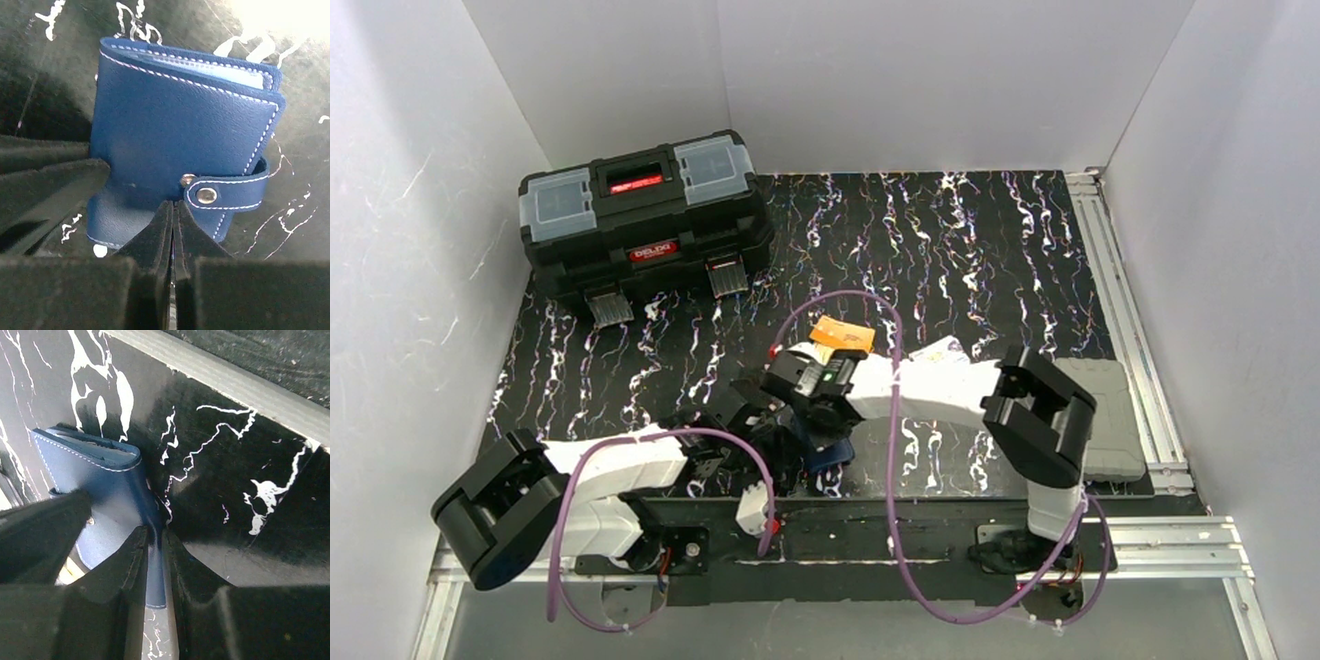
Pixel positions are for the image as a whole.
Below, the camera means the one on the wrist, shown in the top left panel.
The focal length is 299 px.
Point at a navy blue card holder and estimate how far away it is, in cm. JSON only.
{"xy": [182, 124], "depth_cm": 12.4}
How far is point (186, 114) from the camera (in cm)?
12.2
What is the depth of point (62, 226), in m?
0.176
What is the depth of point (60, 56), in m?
0.124
